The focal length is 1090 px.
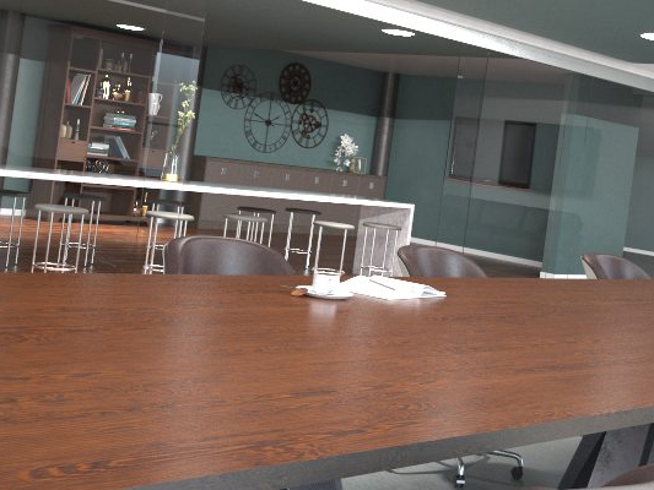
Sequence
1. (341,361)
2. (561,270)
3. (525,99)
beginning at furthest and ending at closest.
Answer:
(561,270), (525,99), (341,361)

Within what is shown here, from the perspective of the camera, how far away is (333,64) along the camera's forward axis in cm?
1407

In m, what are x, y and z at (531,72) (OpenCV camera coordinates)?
(1.44, -1.21, 7.49)

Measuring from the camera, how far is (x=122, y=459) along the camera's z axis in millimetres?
1231

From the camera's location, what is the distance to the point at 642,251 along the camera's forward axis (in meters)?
8.83

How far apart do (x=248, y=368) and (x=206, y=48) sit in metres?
11.0

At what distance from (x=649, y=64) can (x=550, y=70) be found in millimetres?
1210

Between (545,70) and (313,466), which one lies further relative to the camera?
(545,70)

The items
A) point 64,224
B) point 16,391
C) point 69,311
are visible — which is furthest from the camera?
point 64,224

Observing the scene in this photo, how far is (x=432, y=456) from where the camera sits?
146 cm

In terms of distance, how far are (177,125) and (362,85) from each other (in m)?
9.12

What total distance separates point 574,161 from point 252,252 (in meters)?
5.08

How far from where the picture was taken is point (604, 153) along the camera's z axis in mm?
8245

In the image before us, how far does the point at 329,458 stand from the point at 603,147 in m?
7.28

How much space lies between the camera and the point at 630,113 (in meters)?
8.42

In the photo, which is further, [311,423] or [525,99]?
[525,99]

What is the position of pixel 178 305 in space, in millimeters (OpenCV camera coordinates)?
(-309, 125, 2333)

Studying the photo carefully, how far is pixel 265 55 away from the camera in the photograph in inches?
524

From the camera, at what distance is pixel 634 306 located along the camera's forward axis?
3.35 meters

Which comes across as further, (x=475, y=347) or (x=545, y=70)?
(x=545, y=70)

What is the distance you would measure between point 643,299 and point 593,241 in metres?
4.81

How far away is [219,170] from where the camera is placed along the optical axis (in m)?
12.6

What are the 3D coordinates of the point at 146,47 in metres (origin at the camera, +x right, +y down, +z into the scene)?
(-0.88, -0.97, 5.37)
